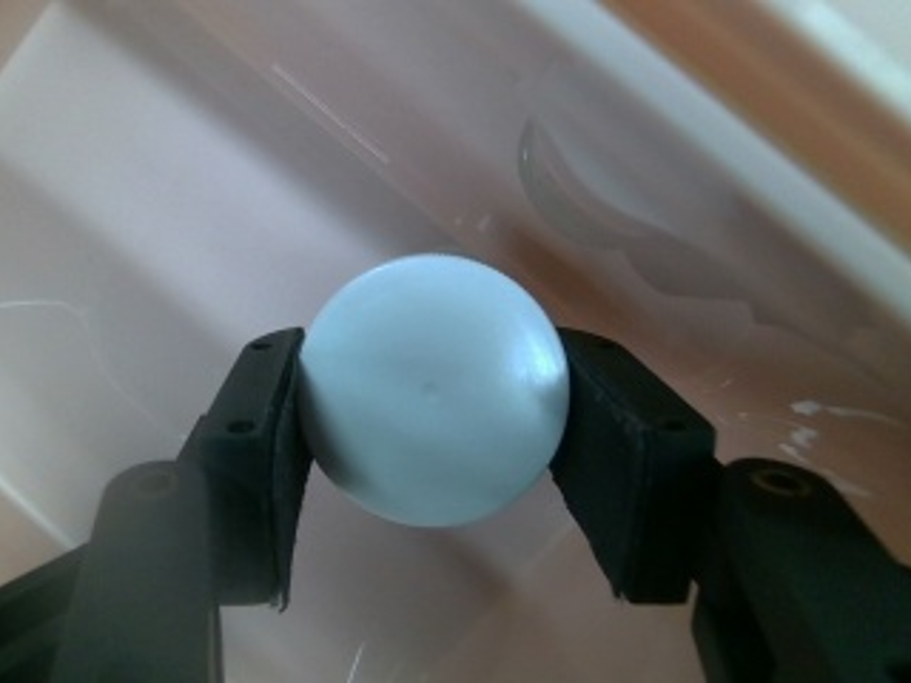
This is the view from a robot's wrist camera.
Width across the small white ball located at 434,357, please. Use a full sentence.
The estimated width of the small white ball located at 434,357 is 39 mm.
